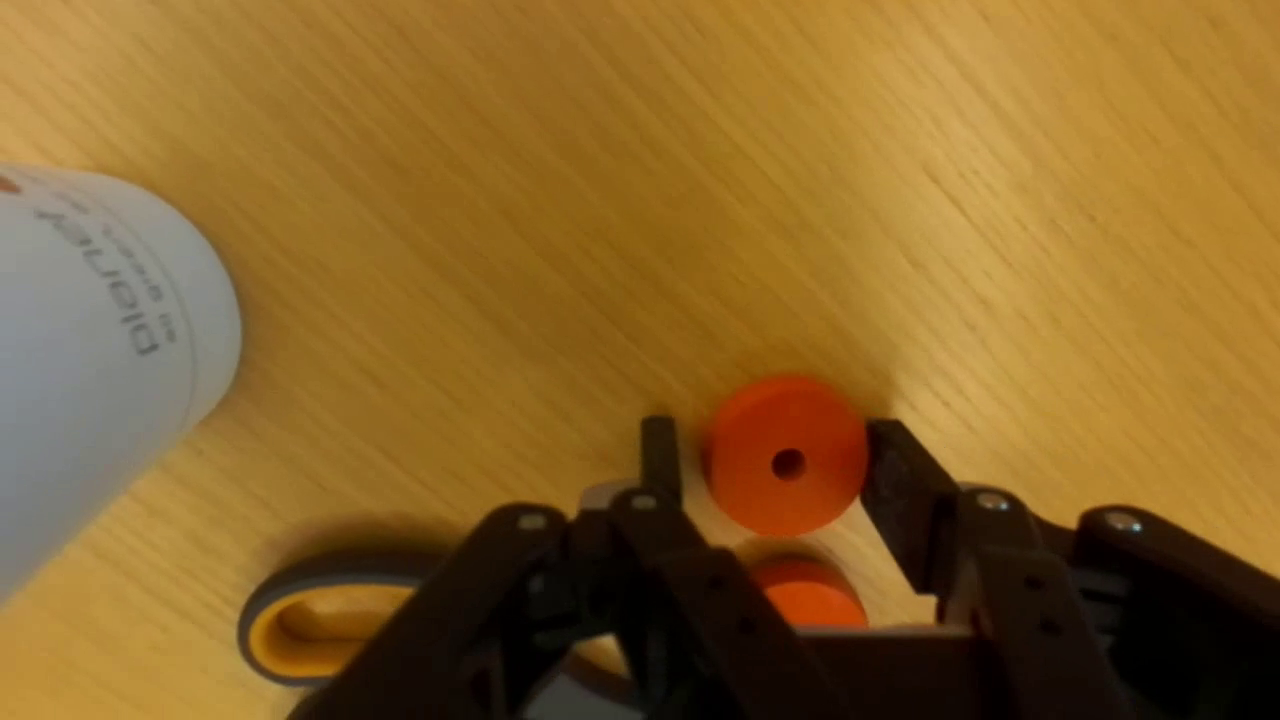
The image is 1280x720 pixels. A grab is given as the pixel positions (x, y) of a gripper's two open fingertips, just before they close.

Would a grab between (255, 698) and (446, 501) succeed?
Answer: Yes

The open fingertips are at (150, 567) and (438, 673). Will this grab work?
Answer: Yes

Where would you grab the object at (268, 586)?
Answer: [[241, 550], [375, 665]]

